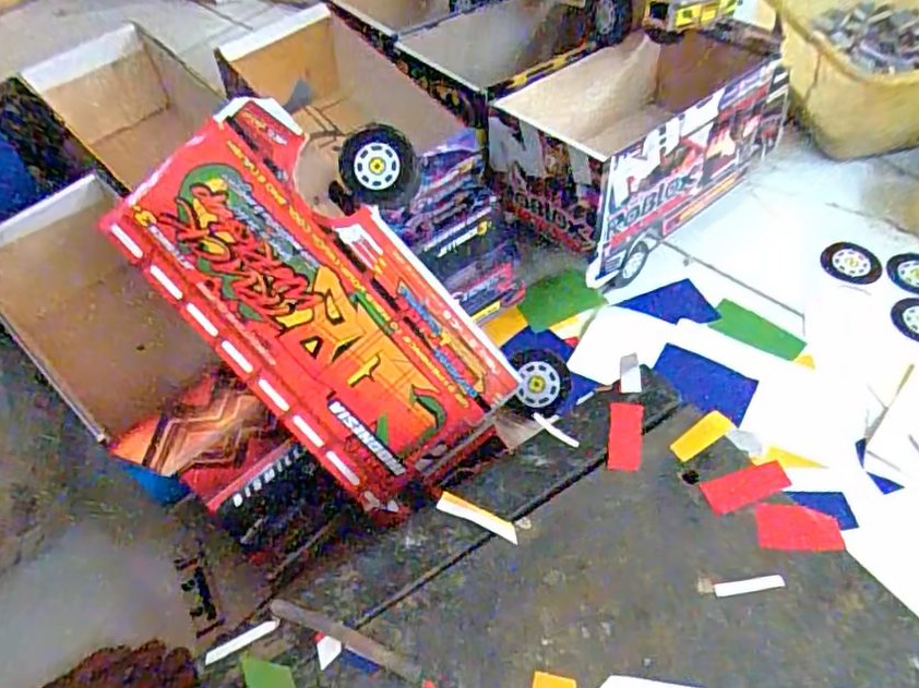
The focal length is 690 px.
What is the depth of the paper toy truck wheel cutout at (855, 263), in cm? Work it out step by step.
Endpoints: (821, 252), (881, 275)
True size ≈ 6.4 cm
Size in the image = √((881 − 821)² + (275 − 252)²) = 64 px
Depth = focal length × true size / size in the image = 690 × 6.4 / 64 = 69.0 cm
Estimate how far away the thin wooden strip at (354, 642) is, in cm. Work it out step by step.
Endpoints: (272, 602), (420, 674)
True size ≈ 7.6 cm
Size in the image = √((420 − 272)² + (674 − 602)²) = 165 px
Depth = focal length × true size / size in the image = 690 × 7.6 / 165 = 31.8 cm
